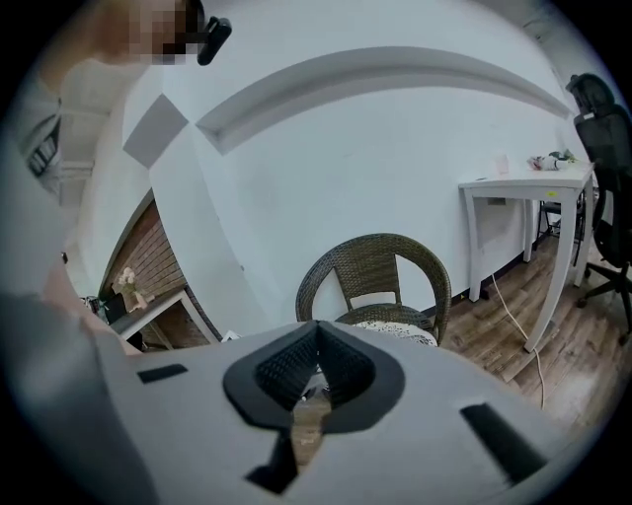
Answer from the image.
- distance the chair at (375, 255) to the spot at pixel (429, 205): 39 cm.
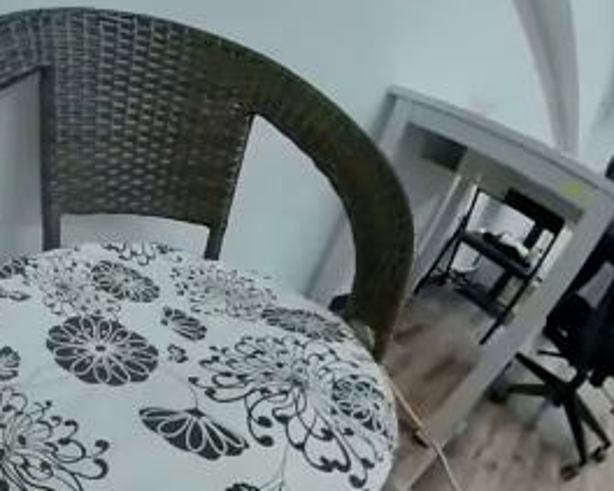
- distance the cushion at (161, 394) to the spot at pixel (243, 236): 59 cm.
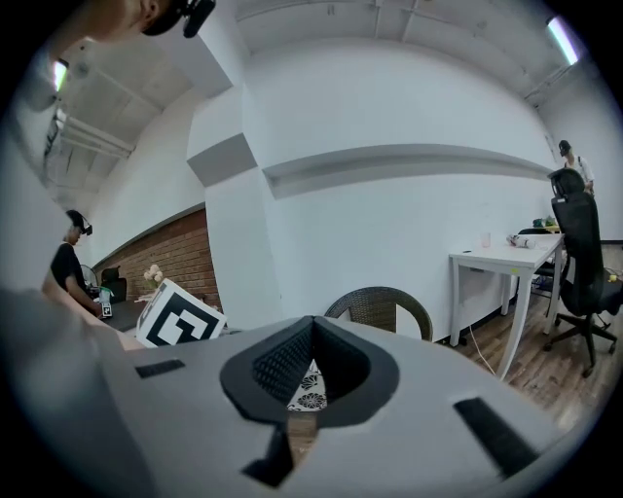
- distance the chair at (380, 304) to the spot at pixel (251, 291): 75 cm.
